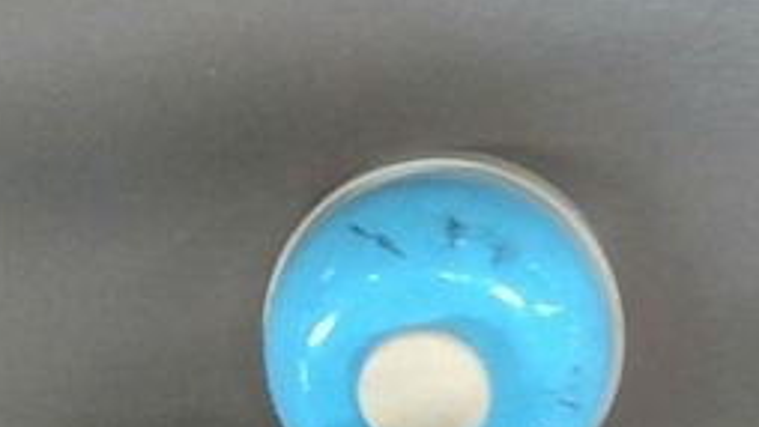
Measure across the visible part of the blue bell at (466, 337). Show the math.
Actual size ≈ 5.7 cm
Edge pixels: (268, 354), (619, 324)
Size in pixels = sqrt((619 - 268)^2 + (354 - 324)^2) = 352 px
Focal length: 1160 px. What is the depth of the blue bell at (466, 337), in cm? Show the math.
Distance = focal length * actual size / size in pixels = 1160 * 5.7 / 352 = 18.8 cm
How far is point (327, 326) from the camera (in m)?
0.181
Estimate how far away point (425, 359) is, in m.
0.176
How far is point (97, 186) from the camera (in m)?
0.214
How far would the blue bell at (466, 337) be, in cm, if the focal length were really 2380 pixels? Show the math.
Distance = focal length * actual size / size in pixels = 2380 * 5.7 / 352 = 38.5 cm
